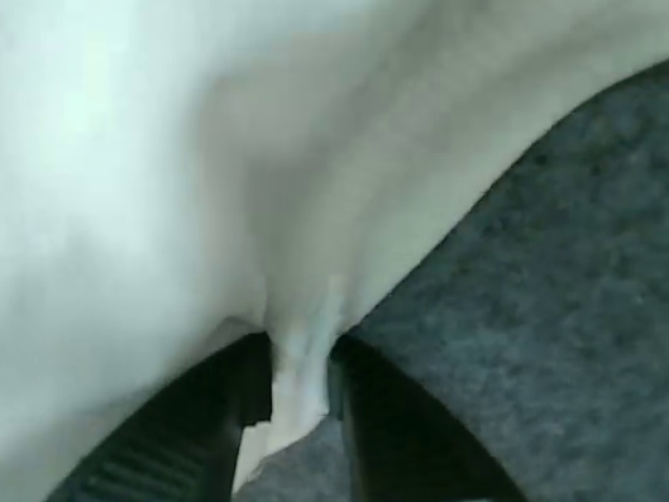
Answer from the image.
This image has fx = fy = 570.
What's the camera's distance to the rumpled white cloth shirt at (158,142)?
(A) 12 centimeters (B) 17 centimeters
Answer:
A
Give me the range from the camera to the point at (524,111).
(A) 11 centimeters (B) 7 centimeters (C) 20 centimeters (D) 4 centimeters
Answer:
A
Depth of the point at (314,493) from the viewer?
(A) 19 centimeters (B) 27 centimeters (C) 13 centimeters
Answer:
C
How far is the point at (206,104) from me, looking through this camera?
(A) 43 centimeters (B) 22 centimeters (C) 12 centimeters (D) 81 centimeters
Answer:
C
